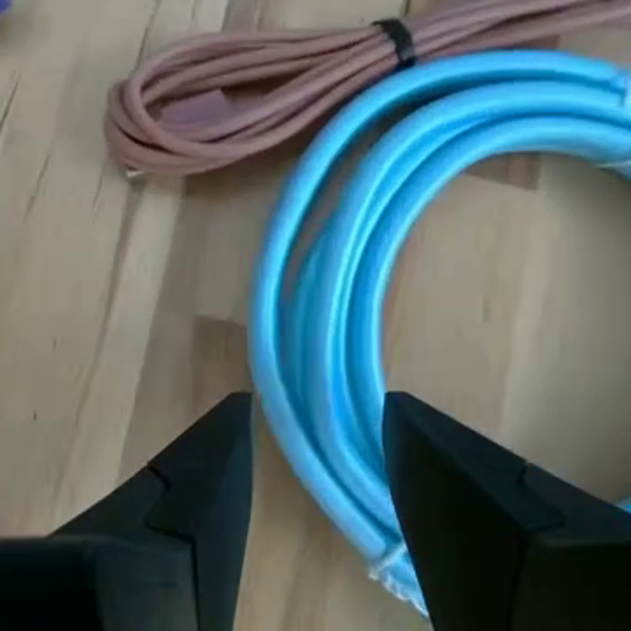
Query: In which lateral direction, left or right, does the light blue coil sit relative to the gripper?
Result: Right.
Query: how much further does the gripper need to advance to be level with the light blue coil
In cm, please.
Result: Roughly 4.3cm.
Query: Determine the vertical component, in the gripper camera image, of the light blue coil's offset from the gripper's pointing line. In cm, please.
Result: 5.7cm up.
